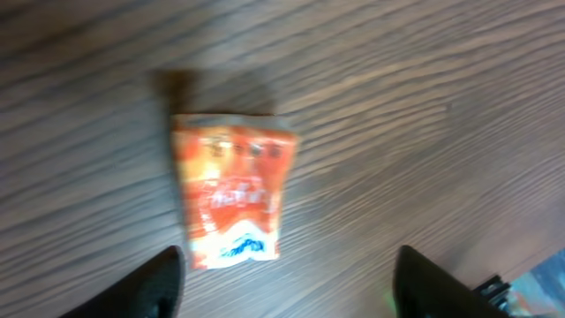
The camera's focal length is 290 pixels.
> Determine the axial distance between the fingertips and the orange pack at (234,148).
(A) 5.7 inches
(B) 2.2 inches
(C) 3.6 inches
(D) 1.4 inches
D
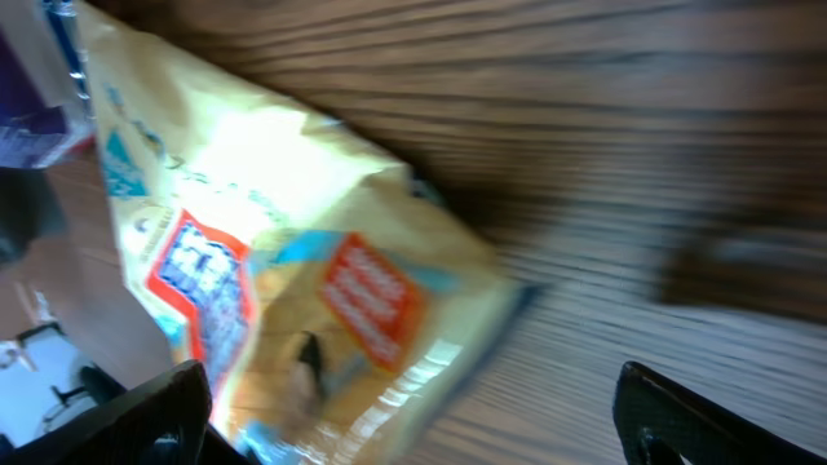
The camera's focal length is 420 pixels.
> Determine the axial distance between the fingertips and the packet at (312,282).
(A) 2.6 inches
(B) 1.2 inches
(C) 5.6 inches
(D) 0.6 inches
B
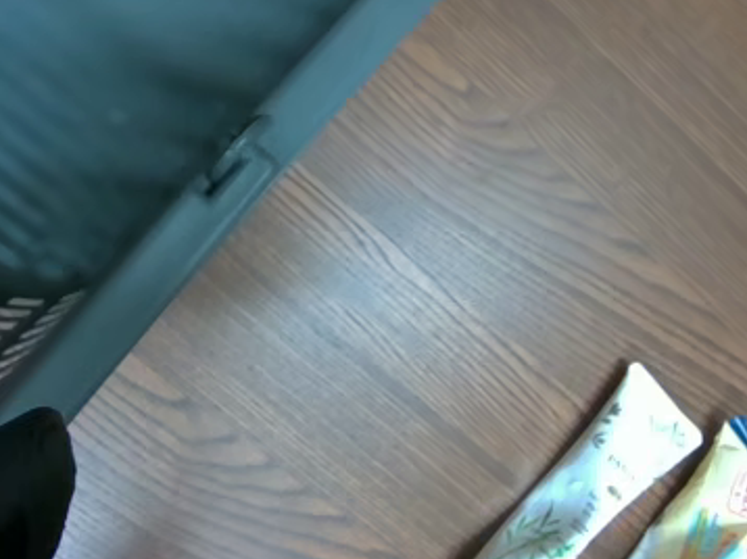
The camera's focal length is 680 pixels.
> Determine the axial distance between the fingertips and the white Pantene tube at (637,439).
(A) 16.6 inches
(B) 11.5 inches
B
